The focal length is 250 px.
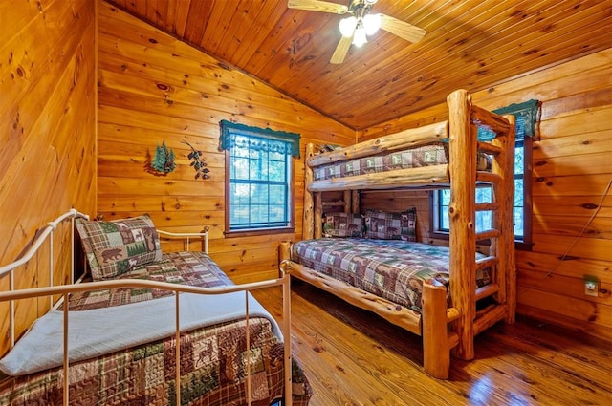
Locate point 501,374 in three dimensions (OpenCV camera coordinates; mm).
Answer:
(1213, 1067, 1554)

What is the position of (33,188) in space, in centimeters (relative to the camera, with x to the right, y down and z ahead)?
(-126, -7, 117)

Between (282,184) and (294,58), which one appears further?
(282,184)

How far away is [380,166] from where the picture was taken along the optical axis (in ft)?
7.50

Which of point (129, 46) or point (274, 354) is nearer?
point (274, 354)

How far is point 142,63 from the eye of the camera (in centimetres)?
248

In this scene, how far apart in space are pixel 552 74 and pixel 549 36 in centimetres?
39

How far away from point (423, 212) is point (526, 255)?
103 cm

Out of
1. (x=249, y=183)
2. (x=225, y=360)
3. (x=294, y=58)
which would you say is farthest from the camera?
(x=249, y=183)

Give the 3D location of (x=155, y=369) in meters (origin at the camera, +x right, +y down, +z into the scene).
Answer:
(-0.53, 0.58, 0.88)

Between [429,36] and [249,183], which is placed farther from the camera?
[249,183]

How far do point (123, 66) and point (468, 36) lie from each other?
307 cm

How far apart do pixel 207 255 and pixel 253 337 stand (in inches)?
60.5

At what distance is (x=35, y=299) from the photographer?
3.88 feet

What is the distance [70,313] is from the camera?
1105 millimetres

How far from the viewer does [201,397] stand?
914 millimetres

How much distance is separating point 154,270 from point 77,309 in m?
0.64

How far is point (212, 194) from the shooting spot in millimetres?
2822

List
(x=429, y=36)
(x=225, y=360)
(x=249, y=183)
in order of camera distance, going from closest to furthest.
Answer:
(x=225, y=360) → (x=429, y=36) → (x=249, y=183)

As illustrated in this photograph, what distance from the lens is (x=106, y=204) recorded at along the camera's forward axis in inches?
91.0

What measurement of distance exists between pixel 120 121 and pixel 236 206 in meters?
1.39

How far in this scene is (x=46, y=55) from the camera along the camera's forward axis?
1247mm

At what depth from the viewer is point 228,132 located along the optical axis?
9.45 feet
